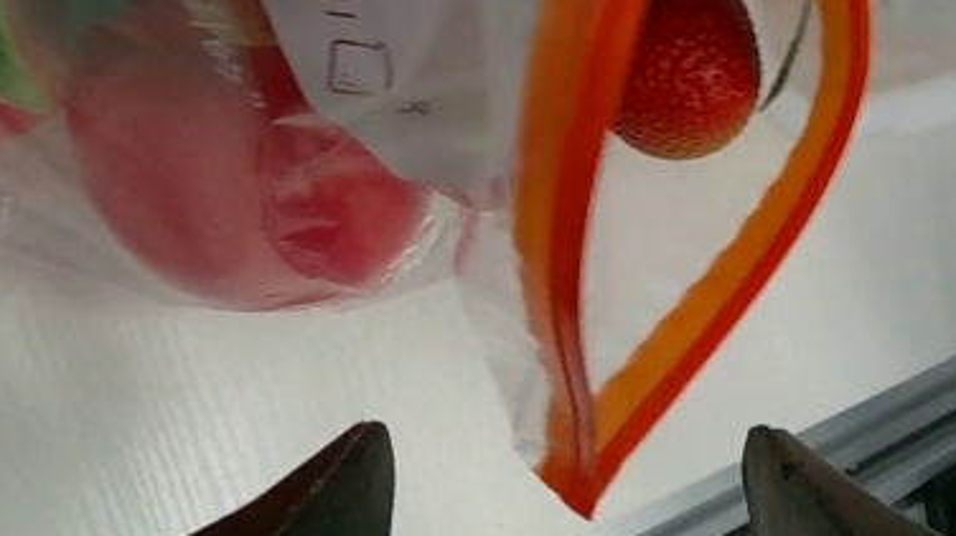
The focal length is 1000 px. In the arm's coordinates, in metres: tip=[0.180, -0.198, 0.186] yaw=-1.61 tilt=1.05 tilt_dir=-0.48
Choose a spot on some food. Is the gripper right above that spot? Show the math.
Food: at (695, 72)
Spot straight below the gripper: (220, 409)
Error right in the image ≈ 0.048 m
Error up in the image ≈ 0.074 m
Image right, in the arm's axes = (cos(yaw), sin(yaw)) = (cos(-1.61), sin(-1.61)) = (-0.039, -0.999)
Image up, in the arm's axes = (-sin(yaw), cos(yaw)) = (0.999, -0.039)
Move = error right × image right + error up × image up = 0.048 × (-0.039, -0.999) + 0.074 × (0.999, -0.039) = (0.072, -0.051) m
Target = tip + move = (0.180, -0.198) + (0.072, -0.051) = (0.252, -0.249) m
Distance to move = √(0.072² + (-0.051)²) = 0.088 m
Lined up (within 0.02 m)? 0.088 ≥ 0.02, so no
